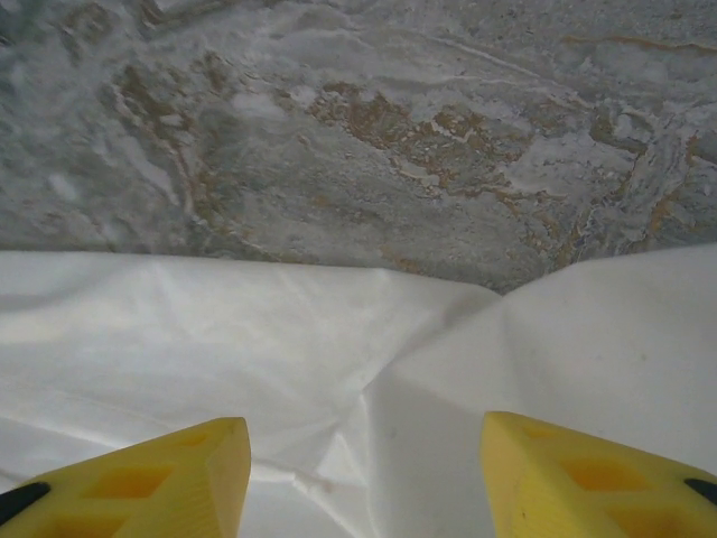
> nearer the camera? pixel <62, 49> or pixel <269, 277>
pixel <269, 277>
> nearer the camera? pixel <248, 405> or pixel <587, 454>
pixel <587, 454>
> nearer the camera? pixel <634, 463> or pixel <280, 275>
pixel <634, 463>
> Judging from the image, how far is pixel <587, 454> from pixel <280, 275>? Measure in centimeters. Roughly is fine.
19 centimetres
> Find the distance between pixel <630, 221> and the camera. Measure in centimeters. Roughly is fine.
19 centimetres
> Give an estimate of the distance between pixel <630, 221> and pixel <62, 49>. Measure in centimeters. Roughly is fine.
39 centimetres
